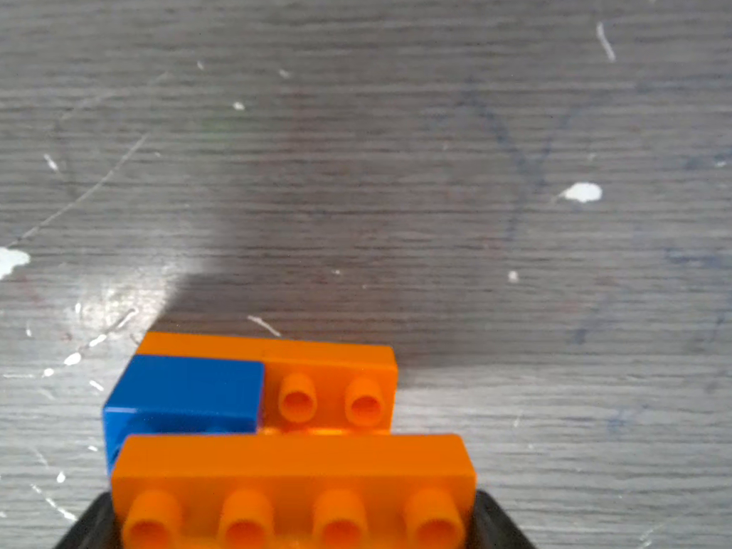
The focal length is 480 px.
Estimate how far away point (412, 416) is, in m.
0.125
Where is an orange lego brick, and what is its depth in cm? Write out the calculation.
Position in the image: (296, 521)
Opposite edges: (122, 531), (467, 528)
Span in pixels = √((467 - 122)² + (531 - 528)²) = 345 px
Real span ≈ 5.7 cm
Depth = focal length · real span / span in pixels = 480 · 5.7 / 345 = 7.9 cm
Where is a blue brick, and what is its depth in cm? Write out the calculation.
Position in the image: (173, 394)
Opposite edges: (102, 417), (264, 376)
Span in pixels = √((264 - 102)² + (417 - 376)²) = 167 px
Real span ≈ 3.3 cm
Depth = focal length · real span / span in pixels = 480 · 3.3 / 167 = 9.5 cm
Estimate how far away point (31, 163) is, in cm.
10.7
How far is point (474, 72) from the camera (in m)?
0.097
